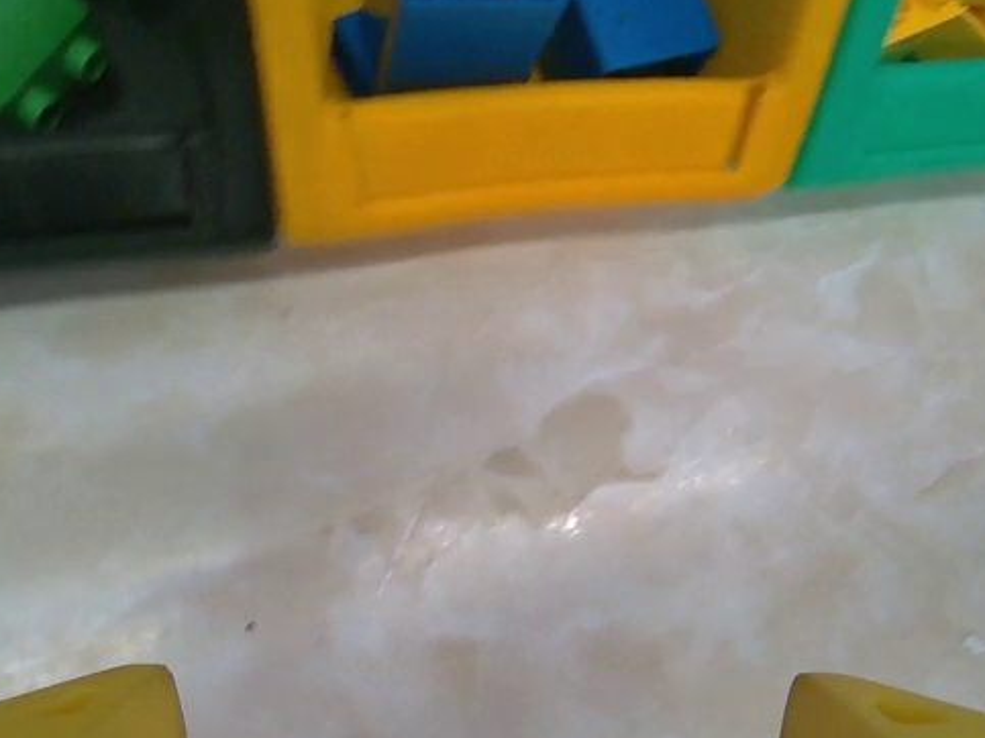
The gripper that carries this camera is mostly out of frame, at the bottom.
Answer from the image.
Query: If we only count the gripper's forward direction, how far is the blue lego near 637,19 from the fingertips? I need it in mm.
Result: 140 mm
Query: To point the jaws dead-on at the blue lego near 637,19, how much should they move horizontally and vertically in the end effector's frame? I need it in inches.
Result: right by 1.4 in and up by 2.9 in
